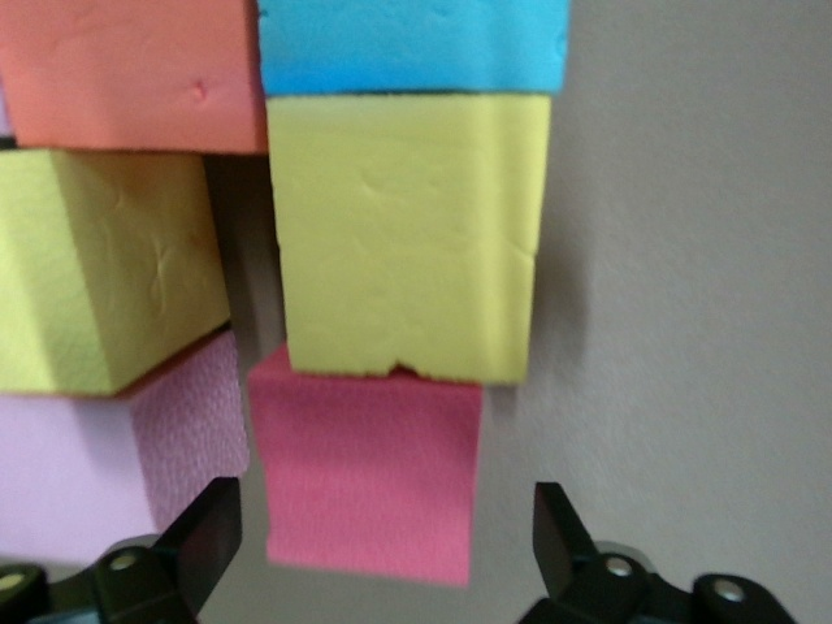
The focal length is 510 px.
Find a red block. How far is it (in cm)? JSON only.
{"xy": [371, 481], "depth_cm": 12.9}
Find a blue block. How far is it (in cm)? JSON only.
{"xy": [414, 47], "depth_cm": 9.6}
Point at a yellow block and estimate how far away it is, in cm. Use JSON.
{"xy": [406, 233], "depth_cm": 10.8}
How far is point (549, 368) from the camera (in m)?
0.175
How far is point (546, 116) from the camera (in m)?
0.097
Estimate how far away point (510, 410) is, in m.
0.182
